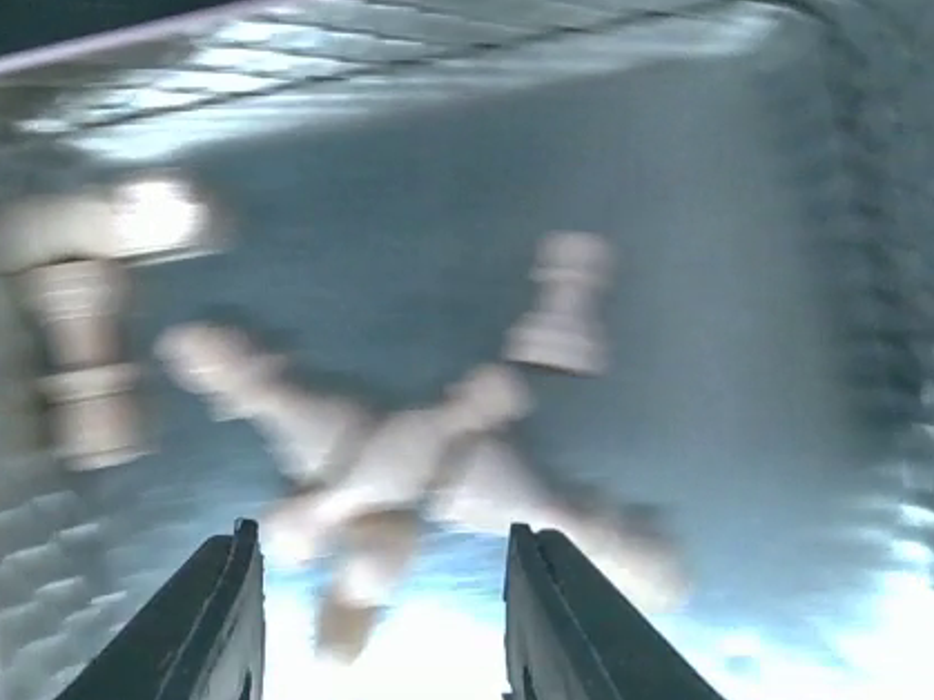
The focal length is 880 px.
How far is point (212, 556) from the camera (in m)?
0.083
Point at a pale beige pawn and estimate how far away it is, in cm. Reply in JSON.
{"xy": [489, 491], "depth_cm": 17.8}
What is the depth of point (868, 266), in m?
0.172
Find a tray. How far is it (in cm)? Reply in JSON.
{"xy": [747, 94], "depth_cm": 17.8}
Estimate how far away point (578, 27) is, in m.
0.181
